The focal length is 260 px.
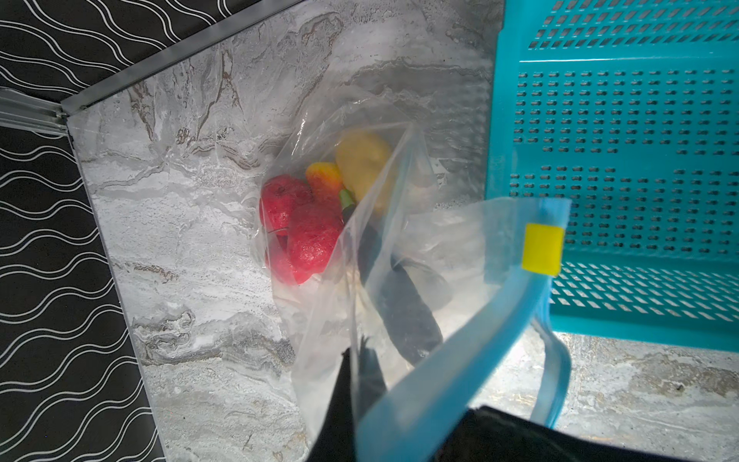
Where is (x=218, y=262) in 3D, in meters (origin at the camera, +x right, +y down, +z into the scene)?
(-0.193, 0.058, 0.345)

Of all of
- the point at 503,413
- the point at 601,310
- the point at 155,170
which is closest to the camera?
the point at 503,413

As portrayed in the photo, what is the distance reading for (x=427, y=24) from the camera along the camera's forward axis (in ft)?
0.945

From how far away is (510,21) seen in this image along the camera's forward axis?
18.3 cm

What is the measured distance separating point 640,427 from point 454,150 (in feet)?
1.127

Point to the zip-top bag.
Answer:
(440, 240)

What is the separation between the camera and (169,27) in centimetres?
33.7

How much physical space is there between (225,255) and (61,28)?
1.000 feet

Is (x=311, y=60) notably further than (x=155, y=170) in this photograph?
No

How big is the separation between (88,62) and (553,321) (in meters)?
0.599

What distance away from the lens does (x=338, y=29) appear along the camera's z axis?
0.995ft

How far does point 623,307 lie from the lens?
19.8cm

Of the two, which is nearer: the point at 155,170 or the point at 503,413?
the point at 503,413

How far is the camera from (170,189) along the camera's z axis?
1.147ft

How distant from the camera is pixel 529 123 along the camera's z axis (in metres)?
0.276

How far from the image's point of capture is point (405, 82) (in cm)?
29.5

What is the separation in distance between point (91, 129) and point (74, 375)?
0.318 meters

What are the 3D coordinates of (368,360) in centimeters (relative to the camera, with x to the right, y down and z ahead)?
(0.2, 4.4, 8.3)
